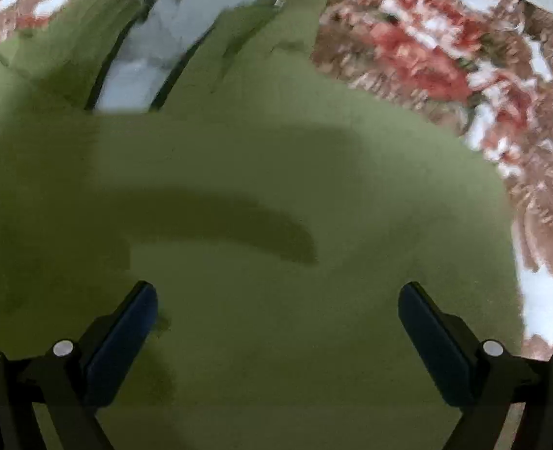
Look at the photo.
Work out how far the spot at (x=119, y=198) is from the spot at (x=300, y=167). [inches] A rough figure will do. Answer in a sentence.
The distance is about 4 inches.
Work out how far the spot at (x=233, y=96) is from the spot at (x=224, y=443). [inches] A rough figure will do. Answer in a sentence.
The distance is about 8 inches.
Work out how far the spot at (x=160, y=400) is from the spot at (x=111, y=59). [inches] A rough figure will do. Answer in a sentence.
The distance is about 10 inches.
Depth reading at the spot at (x=111, y=59)? [inches] A rough figure will do. Tell me briefly.
8 inches.
In this image, is the spot at (x=224, y=443) over 2 inches away from the camera?
yes
